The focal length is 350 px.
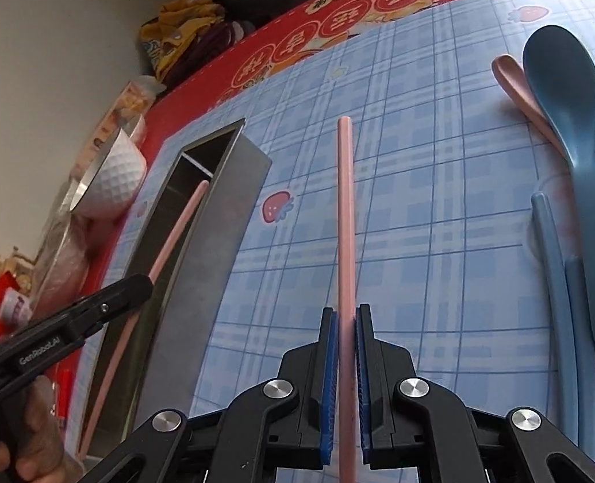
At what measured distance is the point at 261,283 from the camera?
20.7 centimetres

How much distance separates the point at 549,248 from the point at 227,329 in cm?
17.6

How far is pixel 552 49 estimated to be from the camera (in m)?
0.112

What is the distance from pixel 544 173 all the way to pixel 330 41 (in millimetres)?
269

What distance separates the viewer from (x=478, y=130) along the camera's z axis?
155 mm

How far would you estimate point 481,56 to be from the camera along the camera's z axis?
17.6 cm

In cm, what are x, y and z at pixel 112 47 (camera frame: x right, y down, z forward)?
(-55.9, -54.9, 82.0)

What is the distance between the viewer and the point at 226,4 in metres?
0.828

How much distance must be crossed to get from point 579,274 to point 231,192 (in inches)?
7.95

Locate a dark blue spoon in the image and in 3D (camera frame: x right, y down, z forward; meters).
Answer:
[575, 124], at (0.109, -0.047, 0.104)

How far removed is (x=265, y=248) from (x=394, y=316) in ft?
0.335

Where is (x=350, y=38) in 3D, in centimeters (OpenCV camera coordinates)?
(4.5, -19.1, 29.2)

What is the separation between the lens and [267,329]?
0.188 m

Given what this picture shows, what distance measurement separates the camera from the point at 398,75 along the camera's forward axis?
0.218 metres

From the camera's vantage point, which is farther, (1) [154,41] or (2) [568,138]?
(1) [154,41]

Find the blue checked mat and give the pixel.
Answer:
(437, 211)

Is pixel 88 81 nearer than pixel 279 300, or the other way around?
pixel 279 300

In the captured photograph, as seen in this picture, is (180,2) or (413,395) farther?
(180,2)

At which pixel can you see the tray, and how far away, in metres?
(230,211), 0.233 metres

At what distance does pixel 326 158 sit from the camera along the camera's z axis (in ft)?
0.732
